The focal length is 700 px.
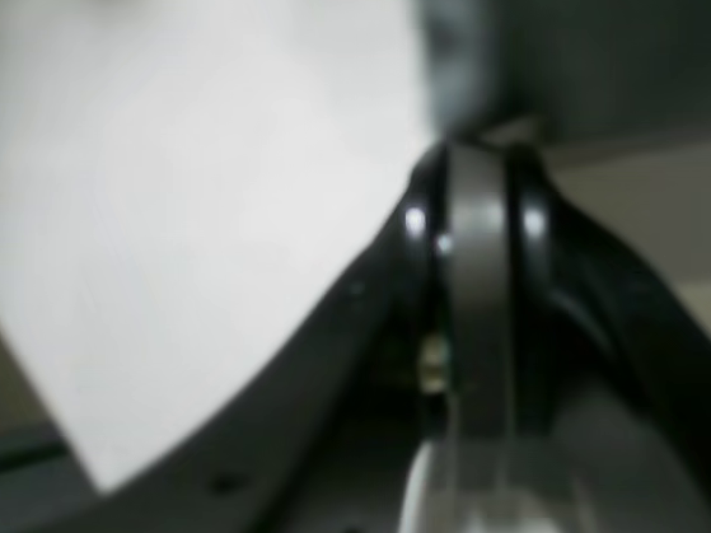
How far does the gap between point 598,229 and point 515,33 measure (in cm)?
3.8

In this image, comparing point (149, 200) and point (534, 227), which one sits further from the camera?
point (149, 200)

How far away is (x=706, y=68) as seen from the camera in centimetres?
9.3

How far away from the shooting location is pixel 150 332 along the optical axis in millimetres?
144

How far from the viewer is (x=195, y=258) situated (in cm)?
13.8

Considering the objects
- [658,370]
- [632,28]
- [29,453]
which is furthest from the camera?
[29,453]

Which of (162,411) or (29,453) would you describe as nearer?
(162,411)

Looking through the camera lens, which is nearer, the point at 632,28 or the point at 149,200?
the point at 632,28

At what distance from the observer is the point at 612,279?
0.260 feet

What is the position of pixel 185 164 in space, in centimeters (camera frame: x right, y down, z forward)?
(-3.1, -1.9, 13.8)

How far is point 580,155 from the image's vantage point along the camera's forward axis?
10.4cm

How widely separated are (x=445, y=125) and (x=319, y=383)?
2.26 inches

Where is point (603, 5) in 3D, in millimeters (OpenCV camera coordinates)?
(37, -40, 99)

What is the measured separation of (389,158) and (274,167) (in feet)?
0.074

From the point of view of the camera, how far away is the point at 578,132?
10.3cm

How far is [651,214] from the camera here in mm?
99

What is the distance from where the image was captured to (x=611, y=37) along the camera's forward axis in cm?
9.9

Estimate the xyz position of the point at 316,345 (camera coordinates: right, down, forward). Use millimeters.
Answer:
(-4, 8, 78)

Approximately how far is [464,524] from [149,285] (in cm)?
7.4

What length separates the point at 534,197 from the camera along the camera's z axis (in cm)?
9.1

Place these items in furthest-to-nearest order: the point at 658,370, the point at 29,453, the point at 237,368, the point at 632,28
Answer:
the point at 29,453 > the point at 237,368 > the point at 632,28 > the point at 658,370

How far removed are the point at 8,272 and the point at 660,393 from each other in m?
0.137

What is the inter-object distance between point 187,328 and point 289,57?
5.4 cm
